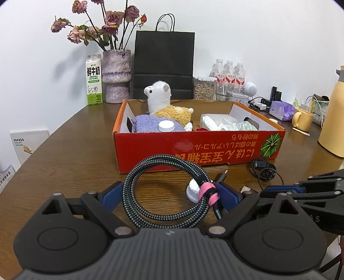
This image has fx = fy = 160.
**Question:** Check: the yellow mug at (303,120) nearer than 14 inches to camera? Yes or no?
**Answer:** no

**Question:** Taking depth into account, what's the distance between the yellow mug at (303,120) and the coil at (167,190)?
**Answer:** 25.3 inches

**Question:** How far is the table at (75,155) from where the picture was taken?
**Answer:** 11.5 inches

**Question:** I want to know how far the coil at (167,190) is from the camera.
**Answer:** 8.9 inches

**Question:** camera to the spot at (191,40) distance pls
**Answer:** 22.7 inches

